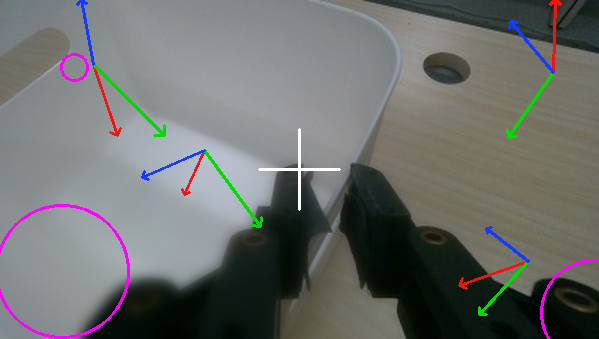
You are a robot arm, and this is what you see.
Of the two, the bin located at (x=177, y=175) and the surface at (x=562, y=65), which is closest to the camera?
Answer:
the bin located at (x=177, y=175)
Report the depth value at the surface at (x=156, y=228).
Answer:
about 247 millimetres
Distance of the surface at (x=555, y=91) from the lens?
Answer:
about 305 millimetres
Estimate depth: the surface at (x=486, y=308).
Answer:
about 51 millimetres
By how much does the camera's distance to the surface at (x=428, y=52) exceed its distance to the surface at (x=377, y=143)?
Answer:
about 55 millimetres
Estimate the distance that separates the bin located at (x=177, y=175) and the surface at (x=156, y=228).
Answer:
about 49 millimetres
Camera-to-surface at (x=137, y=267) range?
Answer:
about 231 millimetres
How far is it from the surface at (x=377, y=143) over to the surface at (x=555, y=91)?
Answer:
about 192 millimetres
